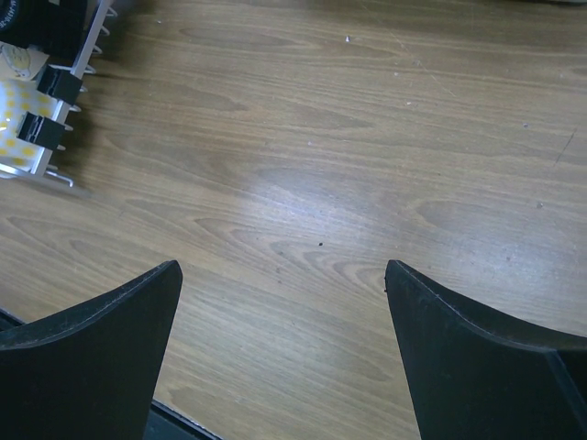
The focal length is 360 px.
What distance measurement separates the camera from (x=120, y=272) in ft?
1.314

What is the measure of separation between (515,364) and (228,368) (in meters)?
0.320

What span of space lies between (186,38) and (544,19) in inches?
14.50

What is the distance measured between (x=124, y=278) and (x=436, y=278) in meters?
0.323

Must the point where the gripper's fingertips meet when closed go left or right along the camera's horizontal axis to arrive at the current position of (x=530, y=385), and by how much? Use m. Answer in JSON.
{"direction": "right", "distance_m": 0.044}

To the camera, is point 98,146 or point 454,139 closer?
point 454,139

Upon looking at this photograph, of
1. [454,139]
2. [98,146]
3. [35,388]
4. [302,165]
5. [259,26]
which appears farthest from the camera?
[98,146]

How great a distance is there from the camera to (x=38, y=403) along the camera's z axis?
0.223ft

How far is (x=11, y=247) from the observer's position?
0.463 meters

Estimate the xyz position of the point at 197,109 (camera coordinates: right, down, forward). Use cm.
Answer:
(-11.1, -12.7, 40.4)

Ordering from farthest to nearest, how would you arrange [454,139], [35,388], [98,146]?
[98,146] → [454,139] → [35,388]

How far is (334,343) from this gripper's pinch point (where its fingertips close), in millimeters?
191

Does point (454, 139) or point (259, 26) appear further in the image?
point (259, 26)

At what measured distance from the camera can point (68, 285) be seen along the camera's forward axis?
1.383 ft

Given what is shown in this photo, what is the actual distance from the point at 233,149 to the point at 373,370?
0.830 ft

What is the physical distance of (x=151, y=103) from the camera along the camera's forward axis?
1.402ft

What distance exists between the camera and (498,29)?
0.315 metres

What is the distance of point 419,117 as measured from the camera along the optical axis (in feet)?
1.062

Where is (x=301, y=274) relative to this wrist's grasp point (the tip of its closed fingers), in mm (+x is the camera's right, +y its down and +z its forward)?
(11, 29, 185)

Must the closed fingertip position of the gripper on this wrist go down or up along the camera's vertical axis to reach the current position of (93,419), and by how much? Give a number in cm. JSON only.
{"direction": "down", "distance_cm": 2.8}

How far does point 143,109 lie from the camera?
0.430m

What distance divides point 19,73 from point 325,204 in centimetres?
35.8

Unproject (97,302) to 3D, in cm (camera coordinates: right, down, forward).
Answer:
(-5.5, 2.2, 9.9)

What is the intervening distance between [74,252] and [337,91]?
13.96 inches

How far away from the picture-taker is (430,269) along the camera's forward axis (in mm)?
300

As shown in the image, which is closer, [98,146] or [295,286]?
[295,286]

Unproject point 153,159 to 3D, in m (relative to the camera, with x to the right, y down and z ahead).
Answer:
(-0.163, -0.071, 0.412)
